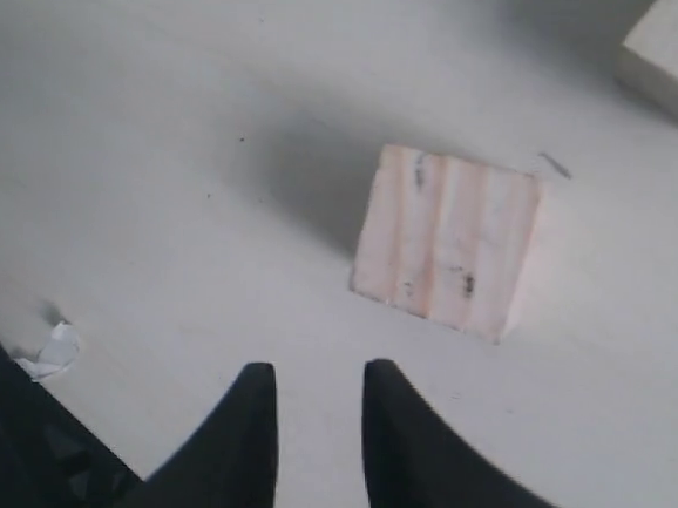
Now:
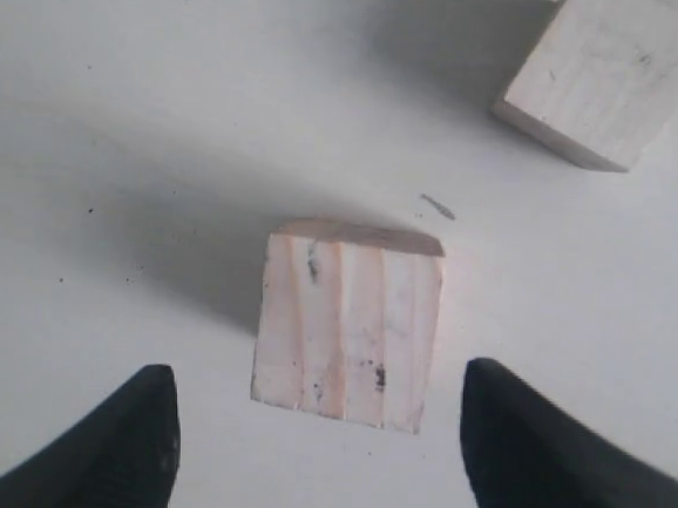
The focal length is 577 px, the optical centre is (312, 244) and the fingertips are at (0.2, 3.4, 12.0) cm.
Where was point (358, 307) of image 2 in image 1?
[456, 217]
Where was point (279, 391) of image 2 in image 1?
[374, 285]
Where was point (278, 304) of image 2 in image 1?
[383, 208]
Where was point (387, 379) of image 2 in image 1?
[475, 287]
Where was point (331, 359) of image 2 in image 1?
[425, 262]
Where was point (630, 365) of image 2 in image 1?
out of view
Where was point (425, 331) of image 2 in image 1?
[517, 246]
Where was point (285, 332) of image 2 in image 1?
[386, 234]
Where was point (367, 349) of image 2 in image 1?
[460, 256]
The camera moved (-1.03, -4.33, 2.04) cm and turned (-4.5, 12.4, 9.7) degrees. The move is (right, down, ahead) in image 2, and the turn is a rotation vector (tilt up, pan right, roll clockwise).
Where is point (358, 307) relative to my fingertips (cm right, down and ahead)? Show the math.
Same point in image 1: (456, 217)
Lens distortion: small
Corrected for the turn = (456, 217) rotated by (4.5, -12.4, -9.7) degrees = (319, 160)
Shift in y = 160 − 307 = -147 px
Pixels from centre = 160 − 244 = -84 px
Depth = (focal length × move down − pixels from centre × move ahead) ÷ shift = (577 × (-4.33) − (-84) × 2.04) ÷ (-147) = (-2498.41 − (-171.36)) ÷ (-147) = -2327.05 ÷ (-147) = 15.8 cm
Right of the camera = (x − centre x) × depth ÷ focal length = (358 − 312) × 15.8 ÷ 577 = 1.3 cm
Down from the camera = (y − centre y) × depth ÷ focal length = (307 − 244) × 15.8 ÷ 577 = 1.7 cm
From the fingertips = (right, down, depth) − fingertips = (1.3, 1.7, 15.8) − (0.2, 3.4, 12.0) = (1.1, -1.7, 3.8) cm
Between the fingers? no
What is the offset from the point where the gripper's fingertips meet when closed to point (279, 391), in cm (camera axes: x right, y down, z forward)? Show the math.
Same point in image 1: (374, 285)
Lens distortion: small
Corrected for the turn = (374, 285) rotated by (4.5, -12.4, -9.7) degrees = (251, 239)
Shift in y = 239 − 391 = -152 px
Pixels from centre = 239 − 244 = -5 px
Depth = (focal length × move down − pixels from centre × move ahead) ÷ shift = (577 × (-4.33) − (-5) × 2.04) ÷ (-152) = (-2498.41 − (-10.2)) ÷ (-152) = -2488.21 ÷ (-152) = 16.4 cm
Right of the camera = (x − centre x) × depth ÷ focal length = (279 − 312) × 16.4 ÷ 577 = -0.9 cm
Down from the camera = (y − centre y) × depth ÷ focal length = (391 − 244) × 16.4 ÷ 577 = 4.2 cm
From the fingertips = (right, down, depth) − fingertips = (-0.9, 4.2, 16.4) − (0.2, 3.4, 12.0) = (-1.1, 0.8, 4.4) cm
Between the fingers? no
